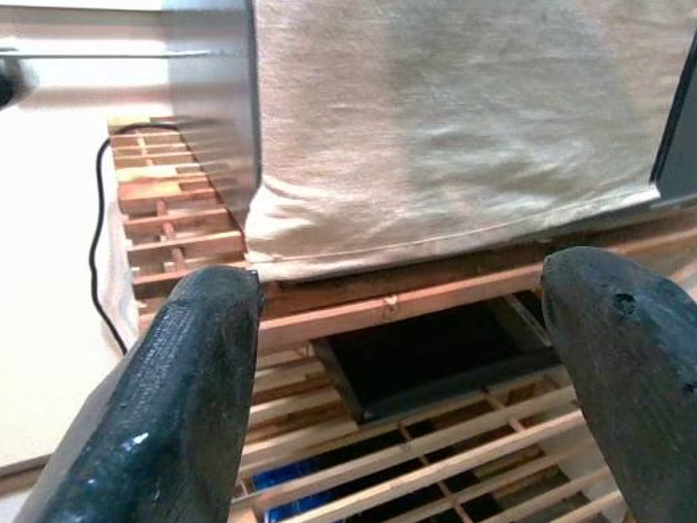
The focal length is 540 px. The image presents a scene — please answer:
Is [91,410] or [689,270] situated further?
[689,270]

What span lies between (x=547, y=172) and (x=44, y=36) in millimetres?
606

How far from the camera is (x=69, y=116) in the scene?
2.215ft

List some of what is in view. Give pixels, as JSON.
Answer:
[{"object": "black tray", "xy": [436, 366]}]

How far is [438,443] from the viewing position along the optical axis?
0.492 metres

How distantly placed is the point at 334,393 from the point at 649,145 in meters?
0.364

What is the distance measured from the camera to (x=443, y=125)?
31.6 cm

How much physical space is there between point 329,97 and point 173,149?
385 millimetres

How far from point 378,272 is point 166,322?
299mm

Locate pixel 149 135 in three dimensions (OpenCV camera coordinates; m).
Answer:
(-0.243, -0.155, 0.649)

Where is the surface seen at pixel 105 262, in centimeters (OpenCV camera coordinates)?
(-34.6, 0.1, 76.9)

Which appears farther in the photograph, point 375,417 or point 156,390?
point 375,417

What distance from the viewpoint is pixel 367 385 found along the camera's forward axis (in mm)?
504

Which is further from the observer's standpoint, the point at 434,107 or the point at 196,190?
the point at 196,190

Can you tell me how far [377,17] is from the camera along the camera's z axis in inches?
10.62

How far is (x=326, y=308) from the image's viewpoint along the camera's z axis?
337 millimetres

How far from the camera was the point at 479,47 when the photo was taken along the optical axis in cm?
30.1

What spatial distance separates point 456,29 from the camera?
290 millimetres
